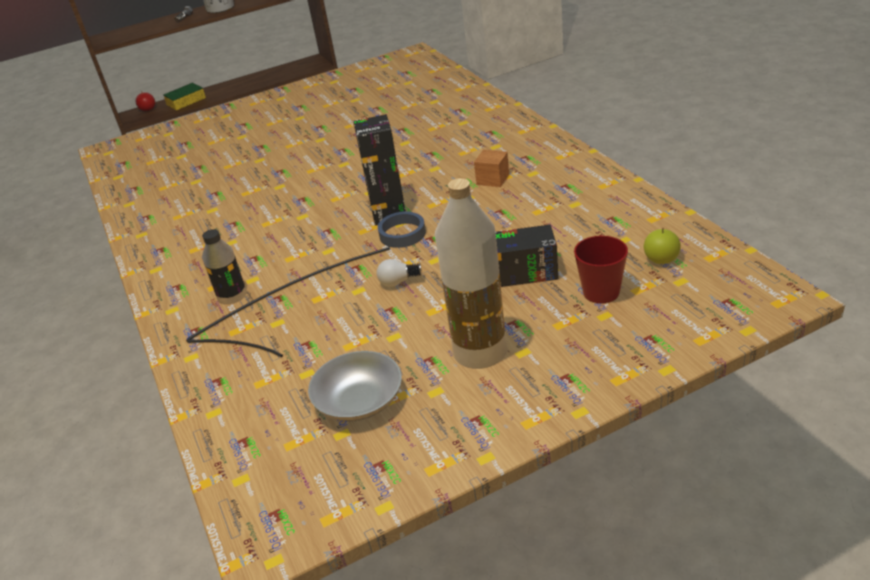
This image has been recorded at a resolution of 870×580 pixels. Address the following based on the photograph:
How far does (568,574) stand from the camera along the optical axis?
175.9 centimetres

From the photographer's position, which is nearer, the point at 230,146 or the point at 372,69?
the point at 230,146

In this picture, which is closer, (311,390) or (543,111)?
(311,390)

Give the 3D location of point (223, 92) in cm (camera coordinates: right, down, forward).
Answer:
(-70.4, -65.5, 274.4)

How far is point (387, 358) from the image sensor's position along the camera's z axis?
50.97 inches

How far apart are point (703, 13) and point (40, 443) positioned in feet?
11.75

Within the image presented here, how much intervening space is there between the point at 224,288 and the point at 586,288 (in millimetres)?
650

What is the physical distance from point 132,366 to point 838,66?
9.987 ft

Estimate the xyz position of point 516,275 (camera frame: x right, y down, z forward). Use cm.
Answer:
(14.2, -2.6, 144.7)

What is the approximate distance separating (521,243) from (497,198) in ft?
0.96

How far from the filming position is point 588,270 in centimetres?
134.5

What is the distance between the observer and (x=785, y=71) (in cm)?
352.5

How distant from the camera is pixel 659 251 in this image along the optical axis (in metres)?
1.42

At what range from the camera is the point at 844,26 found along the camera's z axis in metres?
3.81

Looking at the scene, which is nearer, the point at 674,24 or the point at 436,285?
the point at 436,285

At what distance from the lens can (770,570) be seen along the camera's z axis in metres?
1.71

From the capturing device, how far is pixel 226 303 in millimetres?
1525
